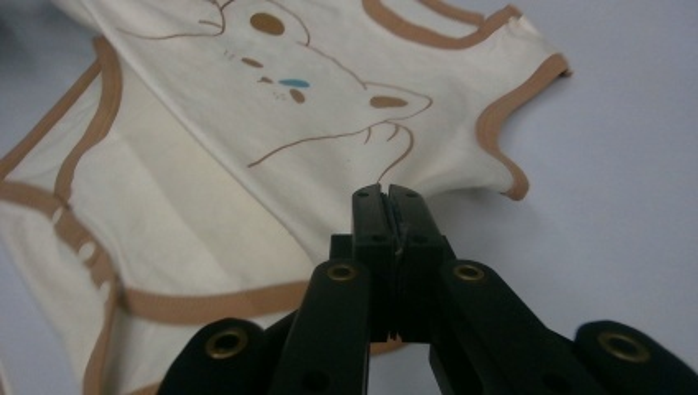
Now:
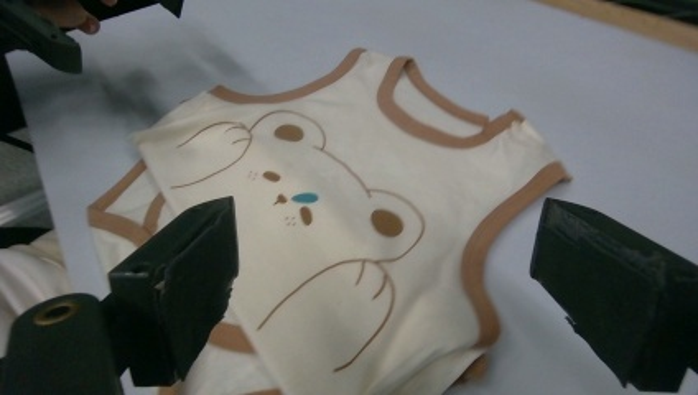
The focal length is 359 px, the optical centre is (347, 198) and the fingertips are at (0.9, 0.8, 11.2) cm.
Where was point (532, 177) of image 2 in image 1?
[535, 69]
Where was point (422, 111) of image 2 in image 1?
[412, 12]
